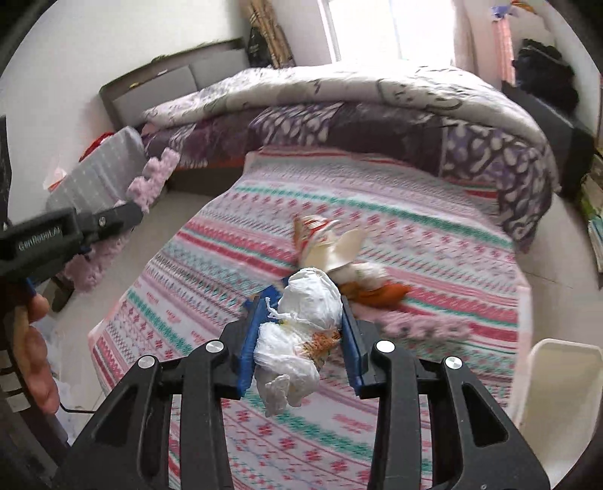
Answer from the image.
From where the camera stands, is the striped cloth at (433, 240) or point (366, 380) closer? point (366, 380)
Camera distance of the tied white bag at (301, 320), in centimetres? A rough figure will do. 10 centimetres
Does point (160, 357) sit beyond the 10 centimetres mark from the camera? yes
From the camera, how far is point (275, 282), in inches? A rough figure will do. 12 inches
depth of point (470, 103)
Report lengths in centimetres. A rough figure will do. 35 centimetres
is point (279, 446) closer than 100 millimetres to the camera no
